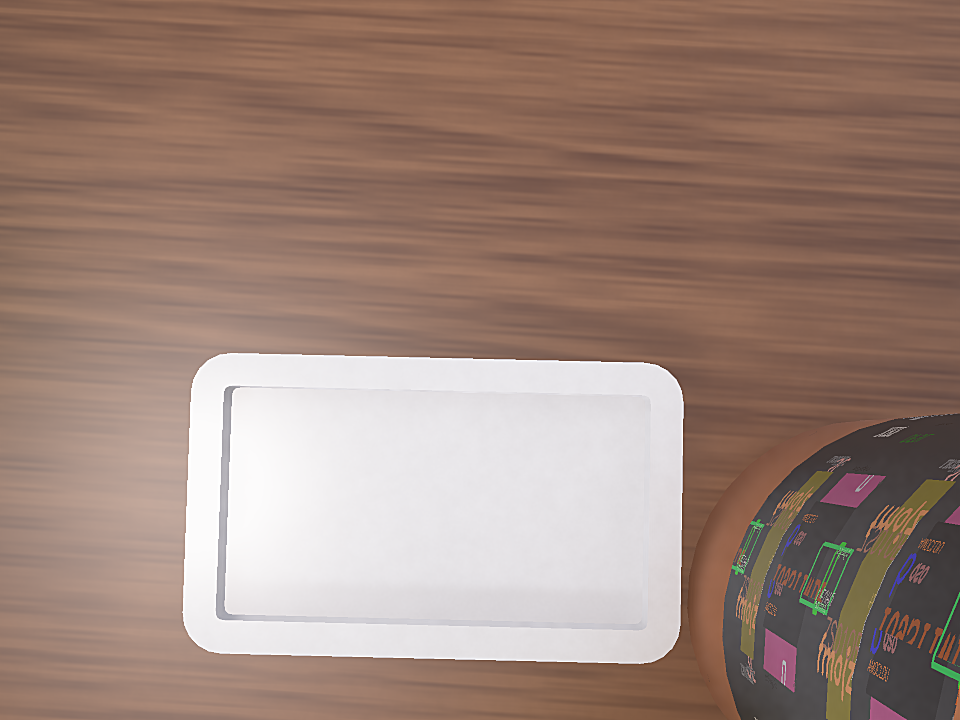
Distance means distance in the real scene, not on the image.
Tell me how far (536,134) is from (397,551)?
3.61 inches

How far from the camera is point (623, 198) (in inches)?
10.76

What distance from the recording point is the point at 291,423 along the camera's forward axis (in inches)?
10.53

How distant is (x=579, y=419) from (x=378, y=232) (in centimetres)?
5.7

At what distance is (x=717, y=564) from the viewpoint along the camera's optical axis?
0.794ft

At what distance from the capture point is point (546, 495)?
0.266 meters

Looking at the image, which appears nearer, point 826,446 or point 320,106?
point 826,446

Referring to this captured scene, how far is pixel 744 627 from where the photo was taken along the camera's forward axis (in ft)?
0.688

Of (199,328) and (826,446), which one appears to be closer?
(826,446)

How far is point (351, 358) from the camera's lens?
0.851 feet

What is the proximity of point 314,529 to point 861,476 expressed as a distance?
0.393 feet

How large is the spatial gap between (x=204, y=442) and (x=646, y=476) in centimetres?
8.9

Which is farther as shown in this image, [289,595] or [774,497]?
[289,595]

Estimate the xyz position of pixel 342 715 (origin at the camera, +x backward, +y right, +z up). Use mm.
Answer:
(-266, -28, -73)

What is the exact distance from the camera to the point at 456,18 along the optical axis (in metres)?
0.276

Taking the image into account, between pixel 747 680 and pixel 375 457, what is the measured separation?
92mm

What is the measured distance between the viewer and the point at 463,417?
0.267m

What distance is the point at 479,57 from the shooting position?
27.5 cm

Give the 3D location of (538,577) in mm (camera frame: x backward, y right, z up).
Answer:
(-265, 12, -44)

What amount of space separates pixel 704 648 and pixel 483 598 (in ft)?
0.149

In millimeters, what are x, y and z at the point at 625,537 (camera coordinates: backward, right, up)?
(-266, 30, -36)
